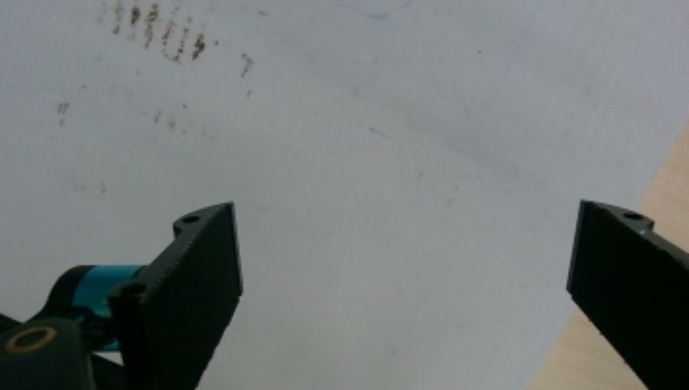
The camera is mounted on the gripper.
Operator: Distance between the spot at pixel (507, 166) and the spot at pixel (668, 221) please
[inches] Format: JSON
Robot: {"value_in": 5.4}
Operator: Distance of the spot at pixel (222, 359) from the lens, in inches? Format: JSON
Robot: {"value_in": 12.5}
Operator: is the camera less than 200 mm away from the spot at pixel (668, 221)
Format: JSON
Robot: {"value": false}
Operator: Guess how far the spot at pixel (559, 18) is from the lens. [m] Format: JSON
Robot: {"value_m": 0.267}
